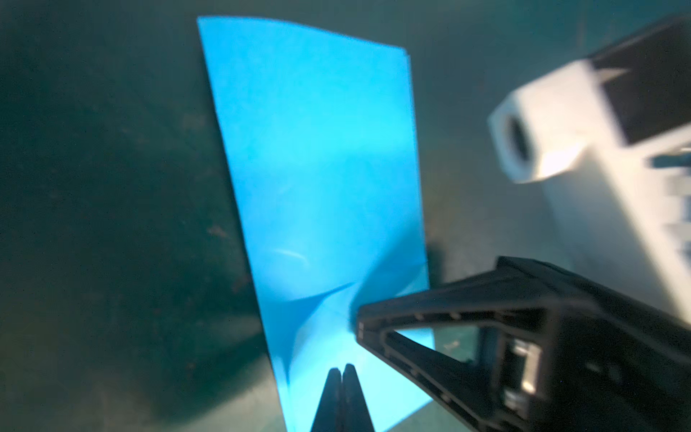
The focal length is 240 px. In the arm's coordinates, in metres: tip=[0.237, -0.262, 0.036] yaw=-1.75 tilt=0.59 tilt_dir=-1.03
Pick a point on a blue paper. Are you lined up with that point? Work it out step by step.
Blue paper: pixel (313, 99)
Where the gripper would land: (313, 335)
Gap right in the picture ≈ 0.001 m
Gap up in the picture ≈ 0.103 m
Picture right, in the arm's axes = (cos(yaw), sin(yaw)) = (cos(-1.75), sin(-1.75)) = (-0.178, -0.984)
Picture up, in the arm's axes = (-sin(yaw), cos(yaw)) = (0.984, -0.178)
Move = gap right · picture right + gap up · picture up = 0.001 · (-0.178, -0.984) + 0.103 · (0.984, -0.178) = (0.101, -0.019) m
New position = tip + move = (0.237, -0.262) + (0.101, -0.019) = (0.338, -0.281) m
Length of the move = √(0.101² + (-0.019)²) = 0.103 m
Lined up (within 0.02 m)? 0.103 ≥ 0.02, so no
